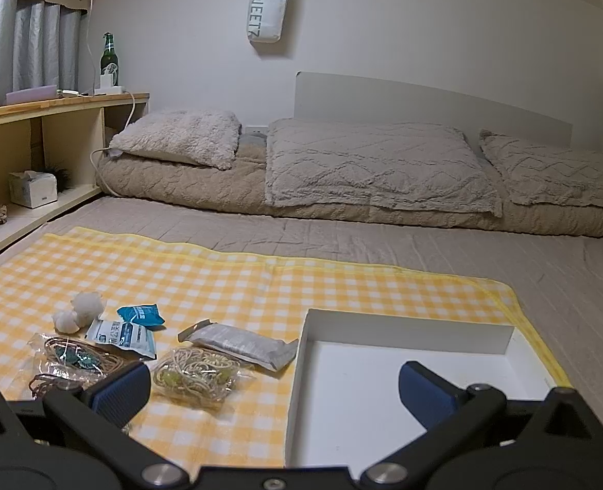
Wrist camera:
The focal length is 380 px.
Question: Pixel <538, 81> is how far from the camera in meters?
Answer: 1.23 meters

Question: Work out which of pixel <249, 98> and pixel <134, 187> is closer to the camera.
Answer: pixel <134, 187>

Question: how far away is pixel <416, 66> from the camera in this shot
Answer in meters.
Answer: 1.25 meters

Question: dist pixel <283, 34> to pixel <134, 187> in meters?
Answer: 0.75 meters

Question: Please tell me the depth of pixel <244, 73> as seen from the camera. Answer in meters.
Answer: 1.29 meters

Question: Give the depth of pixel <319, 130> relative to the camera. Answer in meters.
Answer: 1.18 meters

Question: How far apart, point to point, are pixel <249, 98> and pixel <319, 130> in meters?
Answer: 0.33 meters

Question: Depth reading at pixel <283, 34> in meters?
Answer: 1.23 meters

